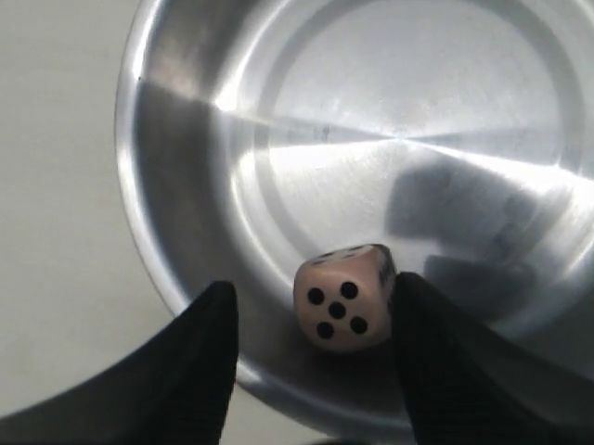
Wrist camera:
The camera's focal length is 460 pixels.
dist point (x=483, y=316) to the die located at (x=344, y=298) - 2.0 inches
